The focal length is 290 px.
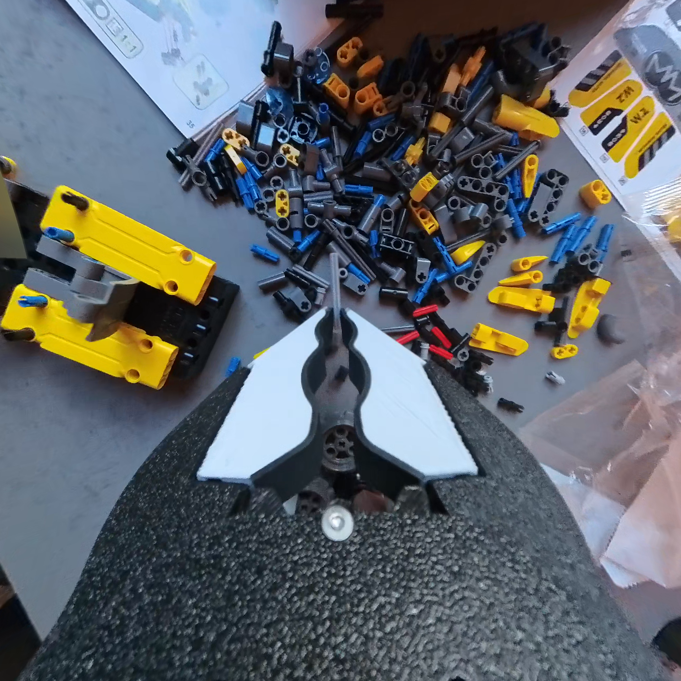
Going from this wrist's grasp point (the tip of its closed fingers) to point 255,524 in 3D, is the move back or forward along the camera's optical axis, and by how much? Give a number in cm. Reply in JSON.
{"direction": "back", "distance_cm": 10.1}

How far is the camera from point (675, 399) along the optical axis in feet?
0.54

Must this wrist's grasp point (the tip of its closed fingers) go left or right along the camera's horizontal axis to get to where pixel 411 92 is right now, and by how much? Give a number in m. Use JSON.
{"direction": "right", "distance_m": 0.039}

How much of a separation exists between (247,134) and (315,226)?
6.0 cm

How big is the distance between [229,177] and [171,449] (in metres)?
0.15

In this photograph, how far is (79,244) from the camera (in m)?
0.13

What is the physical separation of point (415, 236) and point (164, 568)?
17.0 cm

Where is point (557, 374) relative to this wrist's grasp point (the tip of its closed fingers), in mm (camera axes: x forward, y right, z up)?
(36, 144, -36)

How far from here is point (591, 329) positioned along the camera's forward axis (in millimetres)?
187

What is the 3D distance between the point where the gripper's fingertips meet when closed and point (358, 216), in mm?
60

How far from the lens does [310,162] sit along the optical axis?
0.15 m

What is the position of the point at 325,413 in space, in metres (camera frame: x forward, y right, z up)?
(0.180, -0.009, -0.046)

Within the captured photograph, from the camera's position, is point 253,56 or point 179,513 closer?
point 179,513

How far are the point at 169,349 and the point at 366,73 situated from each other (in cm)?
17.7

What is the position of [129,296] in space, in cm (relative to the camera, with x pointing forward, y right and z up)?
(12.3, -9.1, 1.9)

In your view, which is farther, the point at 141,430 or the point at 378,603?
the point at 141,430

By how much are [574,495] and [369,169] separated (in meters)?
0.21

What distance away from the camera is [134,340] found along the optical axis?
0.447 feet

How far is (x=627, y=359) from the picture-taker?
191 mm

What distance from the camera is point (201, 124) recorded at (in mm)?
153

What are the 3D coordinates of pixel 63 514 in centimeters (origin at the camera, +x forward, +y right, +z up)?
(17.6, -17.0, -10.7)

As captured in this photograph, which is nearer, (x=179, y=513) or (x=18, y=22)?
(x=179, y=513)

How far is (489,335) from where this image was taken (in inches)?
6.89

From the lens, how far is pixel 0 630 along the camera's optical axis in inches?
9.00

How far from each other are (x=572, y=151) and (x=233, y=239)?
210mm
